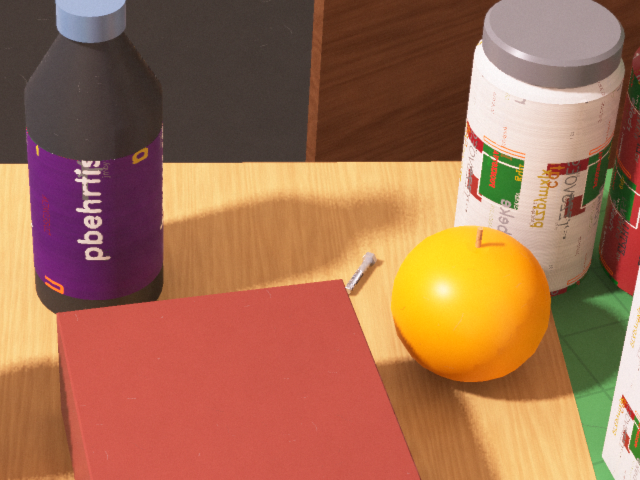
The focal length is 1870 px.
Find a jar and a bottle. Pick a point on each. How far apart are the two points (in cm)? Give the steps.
Jar: at (542, 129), depth ≈ 84.0 cm
Bottle: at (95, 164), depth ≈ 82.3 cm
Difference in the image plane ≈ 19.9 cm
Depth difference = 84.0 - 82.3 = 1.7 cm
Total distance = sqrt(difference in the image plane^2 + depth difference^2) = sqrt(19.9^2 + 1.7^2) = 20.0 cm
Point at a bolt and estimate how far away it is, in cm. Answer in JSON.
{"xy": [361, 270], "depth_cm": 91.4}
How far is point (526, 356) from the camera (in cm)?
84.0
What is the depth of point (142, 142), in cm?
82.9
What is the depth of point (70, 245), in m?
0.85
